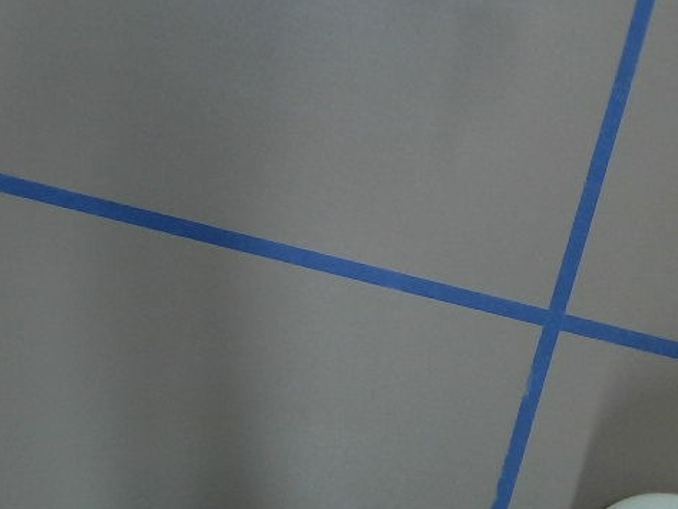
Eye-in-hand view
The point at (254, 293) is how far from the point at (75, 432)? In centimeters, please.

13.5 centimeters.

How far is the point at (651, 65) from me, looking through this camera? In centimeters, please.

39.0 centimeters.

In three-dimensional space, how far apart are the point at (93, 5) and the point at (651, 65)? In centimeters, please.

32.1 centimeters.

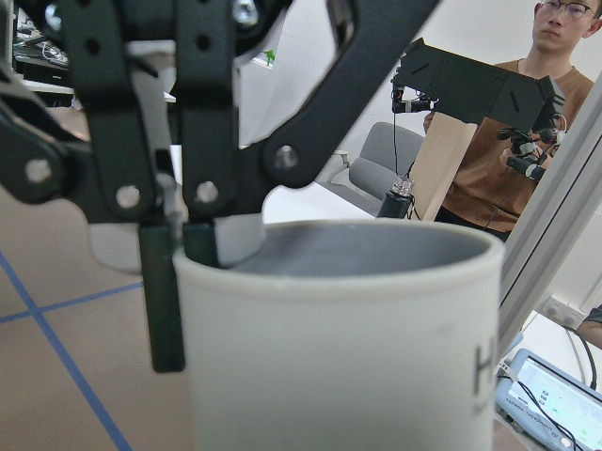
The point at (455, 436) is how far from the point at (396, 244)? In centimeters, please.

5.1 centimeters.

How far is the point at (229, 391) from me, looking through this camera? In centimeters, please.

9.0 centimeters.

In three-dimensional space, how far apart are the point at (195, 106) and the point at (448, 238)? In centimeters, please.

7.2 centimeters.

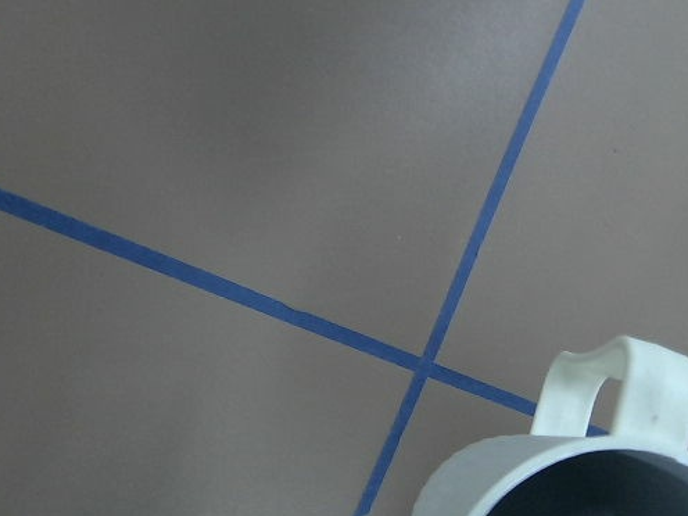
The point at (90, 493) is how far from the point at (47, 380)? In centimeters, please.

6.8 centimeters.

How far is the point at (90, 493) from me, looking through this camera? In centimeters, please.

36.1 centimeters.

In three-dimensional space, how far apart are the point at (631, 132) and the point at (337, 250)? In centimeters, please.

22.5 centimeters.

